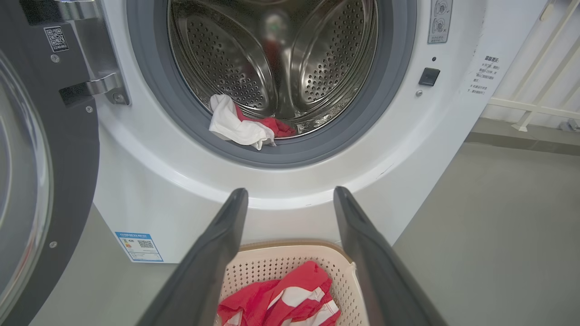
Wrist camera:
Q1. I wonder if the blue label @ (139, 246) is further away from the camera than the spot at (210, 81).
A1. Yes

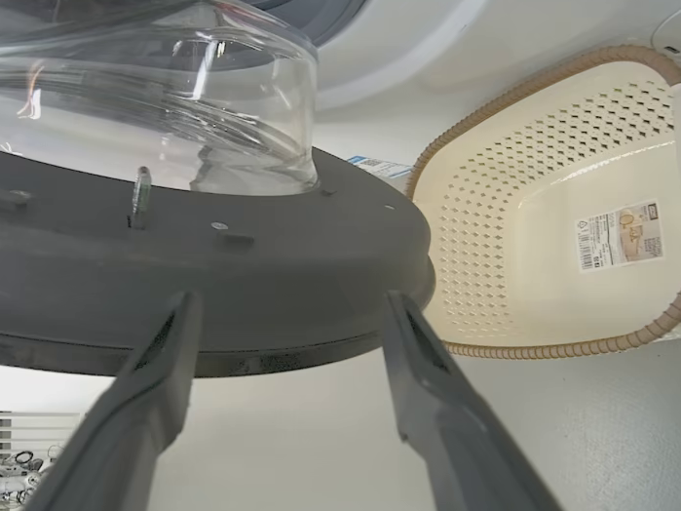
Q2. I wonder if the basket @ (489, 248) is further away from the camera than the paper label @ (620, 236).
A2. Yes

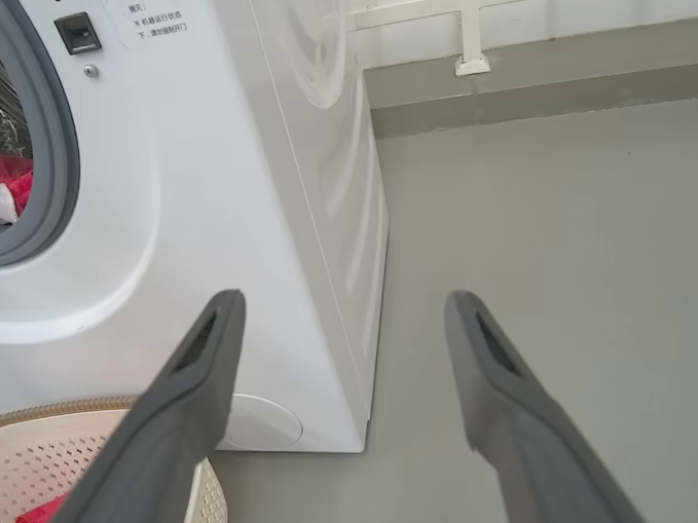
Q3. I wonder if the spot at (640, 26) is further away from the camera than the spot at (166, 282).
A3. Yes

